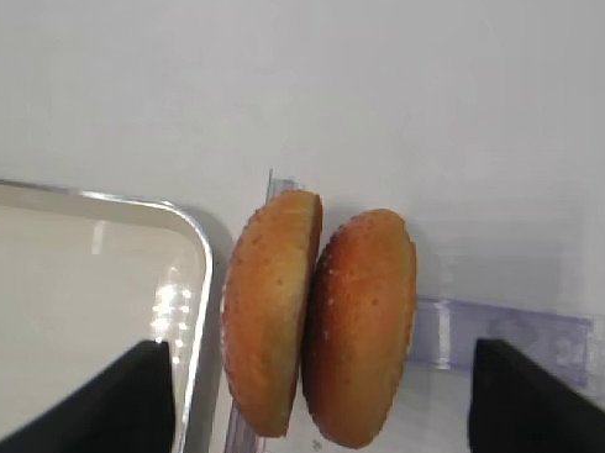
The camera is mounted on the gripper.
the tray near x=50, y=279 approach depth from the gripper tips ... 17.4 cm
the tray near x=50, y=279 lateral side relative to the gripper ... left
